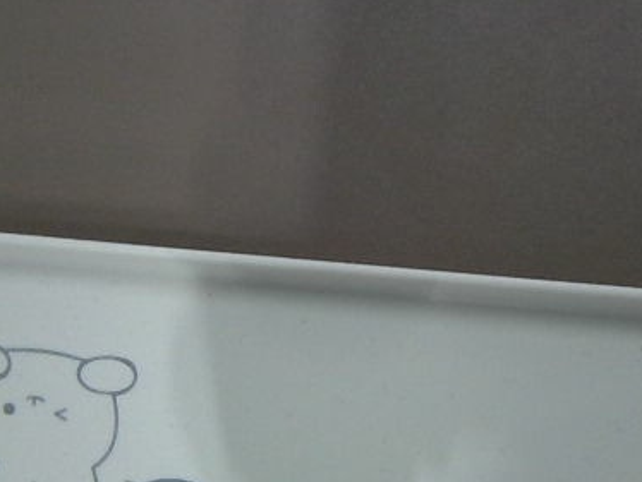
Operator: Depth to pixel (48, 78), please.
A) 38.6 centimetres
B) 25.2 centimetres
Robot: B) 25.2 centimetres
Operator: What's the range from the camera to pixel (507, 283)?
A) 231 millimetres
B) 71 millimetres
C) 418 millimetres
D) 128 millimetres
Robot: A) 231 millimetres
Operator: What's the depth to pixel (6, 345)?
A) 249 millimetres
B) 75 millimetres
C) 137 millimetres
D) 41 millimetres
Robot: A) 249 millimetres
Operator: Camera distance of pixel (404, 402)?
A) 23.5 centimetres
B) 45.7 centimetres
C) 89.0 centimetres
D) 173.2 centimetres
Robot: A) 23.5 centimetres
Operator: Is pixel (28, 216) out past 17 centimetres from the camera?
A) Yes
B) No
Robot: A) Yes
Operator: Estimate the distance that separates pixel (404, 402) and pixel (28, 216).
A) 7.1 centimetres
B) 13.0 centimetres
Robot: B) 13.0 centimetres
